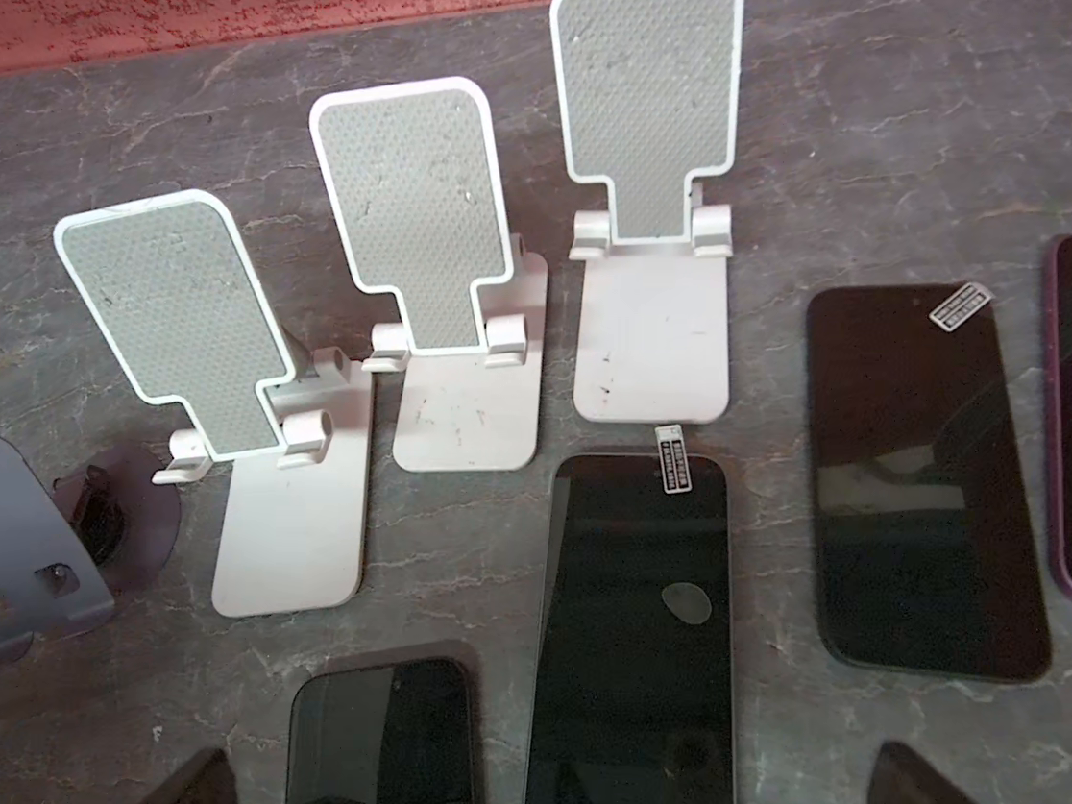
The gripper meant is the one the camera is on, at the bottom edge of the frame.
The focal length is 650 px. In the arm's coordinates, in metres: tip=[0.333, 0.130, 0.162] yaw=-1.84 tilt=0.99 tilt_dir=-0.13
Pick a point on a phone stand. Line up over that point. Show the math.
Phone stand: at (651, 28)
Where the gripper would land: (629, 796)
Offset right in the image ≈ 0.035 m
Offset up in the image ≈ 0.217 m
Image right, in the arm's axes = (cos(yaw), sin(yaw)) = (cos(-1.84), sin(-1.84)) = (-0.266, -0.964)
Image up, in the arm's axes = (-sin(yaw), cos(yaw)) = (0.964, -0.266)
Move = offset right * image right + offset up * image up = 0.035 * (-0.266, -0.964) + 0.217 * (0.964, -0.266) = (0.200, -0.091) m
Goal = tip + move = (0.333, 0.130) + (0.200, -0.091) = (0.533, 0.039) m
Distance to move = sqrt(0.200^2 + (-0.091)^2) = 0.220 m
Already lined up (within 0.02 m)? 0.220 >= 0.02, so no
